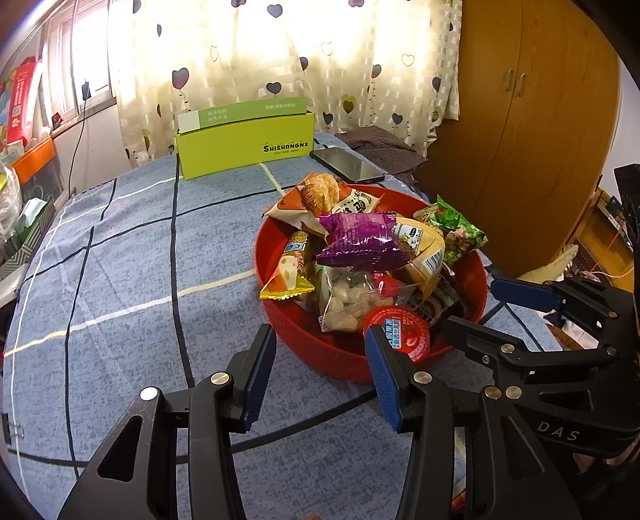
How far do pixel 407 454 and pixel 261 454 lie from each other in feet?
0.348

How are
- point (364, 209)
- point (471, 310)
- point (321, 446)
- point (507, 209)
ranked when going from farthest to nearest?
point (507, 209)
point (364, 209)
point (471, 310)
point (321, 446)

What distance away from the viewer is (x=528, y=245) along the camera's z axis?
0.657 m

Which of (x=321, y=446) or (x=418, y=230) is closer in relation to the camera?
(x=321, y=446)

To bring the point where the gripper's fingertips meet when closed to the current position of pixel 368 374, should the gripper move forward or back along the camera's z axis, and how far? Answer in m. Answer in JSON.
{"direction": "forward", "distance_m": 0.026}

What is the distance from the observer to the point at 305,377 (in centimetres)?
18.0

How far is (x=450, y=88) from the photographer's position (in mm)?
681

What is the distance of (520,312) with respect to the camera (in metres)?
0.223

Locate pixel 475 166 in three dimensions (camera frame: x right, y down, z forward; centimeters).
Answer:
(62.7, -40.9, 77.4)

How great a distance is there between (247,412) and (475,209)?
1.074 m

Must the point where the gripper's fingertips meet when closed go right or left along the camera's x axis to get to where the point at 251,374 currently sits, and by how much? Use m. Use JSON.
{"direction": "left", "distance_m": 0.024}

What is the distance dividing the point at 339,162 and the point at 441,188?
0.769 metres

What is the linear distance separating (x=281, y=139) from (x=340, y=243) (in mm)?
371

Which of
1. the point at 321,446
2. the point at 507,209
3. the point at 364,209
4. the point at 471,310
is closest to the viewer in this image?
the point at 321,446

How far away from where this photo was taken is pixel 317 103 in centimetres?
70.5

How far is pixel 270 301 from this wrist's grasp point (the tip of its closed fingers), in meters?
0.047

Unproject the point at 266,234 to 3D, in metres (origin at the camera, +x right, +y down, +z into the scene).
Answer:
(-0.047, -0.031, 0.221)

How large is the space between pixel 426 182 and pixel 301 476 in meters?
1.193

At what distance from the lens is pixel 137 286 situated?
0.224m

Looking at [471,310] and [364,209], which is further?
[364,209]

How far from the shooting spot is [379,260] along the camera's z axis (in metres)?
0.157

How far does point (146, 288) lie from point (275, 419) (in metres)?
0.194

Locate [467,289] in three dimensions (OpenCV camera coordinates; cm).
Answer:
(14.7, 2.1, 20.9)

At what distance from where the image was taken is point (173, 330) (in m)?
0.196

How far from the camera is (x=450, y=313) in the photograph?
0.189m

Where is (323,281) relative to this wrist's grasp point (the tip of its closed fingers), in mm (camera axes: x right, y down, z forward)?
(4, -26, 38)
